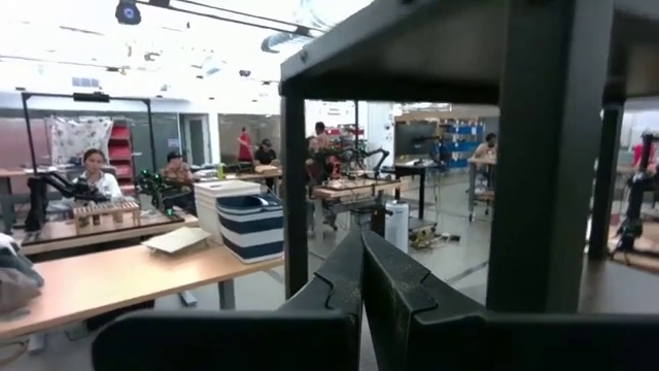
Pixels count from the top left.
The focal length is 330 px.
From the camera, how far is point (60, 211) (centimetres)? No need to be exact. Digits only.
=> 276
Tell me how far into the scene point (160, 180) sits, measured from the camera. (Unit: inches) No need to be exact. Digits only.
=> 121
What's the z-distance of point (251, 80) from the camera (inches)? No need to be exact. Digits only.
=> 185
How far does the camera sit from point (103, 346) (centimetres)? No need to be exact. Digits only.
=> 4
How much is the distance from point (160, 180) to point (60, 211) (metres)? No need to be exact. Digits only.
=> 0.80
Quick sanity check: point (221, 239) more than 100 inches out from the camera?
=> no
